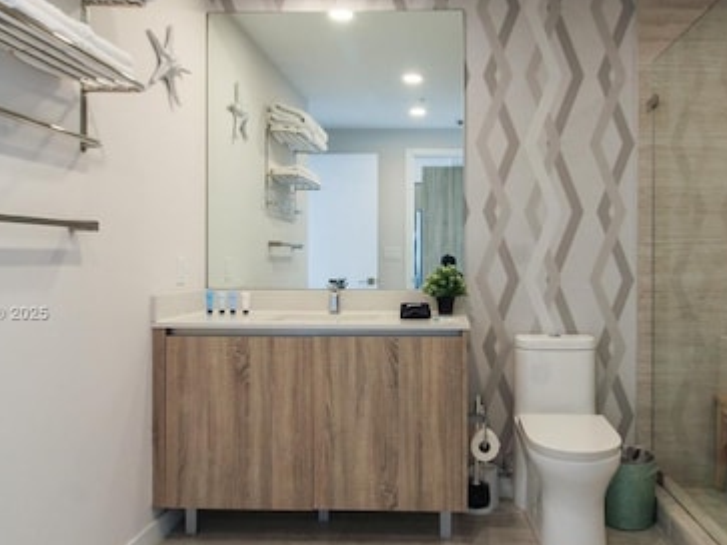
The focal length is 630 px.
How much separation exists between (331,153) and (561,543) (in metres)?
2.01

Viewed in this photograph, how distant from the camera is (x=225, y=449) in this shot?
244 centimetres

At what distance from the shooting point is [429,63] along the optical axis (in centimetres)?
299

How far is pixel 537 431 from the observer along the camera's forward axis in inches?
92.1

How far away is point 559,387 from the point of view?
2.63m

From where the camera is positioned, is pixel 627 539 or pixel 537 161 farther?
pixel 537 161

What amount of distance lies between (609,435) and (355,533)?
1.09 m

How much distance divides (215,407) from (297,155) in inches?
51.0

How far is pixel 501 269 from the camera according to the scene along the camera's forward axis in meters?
2.91

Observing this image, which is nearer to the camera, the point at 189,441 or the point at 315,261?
the point at 189,441

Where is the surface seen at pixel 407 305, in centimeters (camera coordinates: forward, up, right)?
(273, -15, 20)

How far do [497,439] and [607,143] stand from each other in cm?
147

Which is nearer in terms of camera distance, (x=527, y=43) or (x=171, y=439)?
(x=171, y=439)

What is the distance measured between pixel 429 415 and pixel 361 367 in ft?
1.04

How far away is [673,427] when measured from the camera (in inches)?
104

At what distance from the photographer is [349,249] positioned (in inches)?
120

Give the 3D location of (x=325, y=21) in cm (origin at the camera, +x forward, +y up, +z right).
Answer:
(303, 115, -16)

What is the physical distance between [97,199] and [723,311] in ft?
7.63

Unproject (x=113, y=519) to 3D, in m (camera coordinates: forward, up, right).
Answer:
(2.17, -0.84, -0.83)

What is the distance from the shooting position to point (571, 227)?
287cm

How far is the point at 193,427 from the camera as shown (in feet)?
8.06
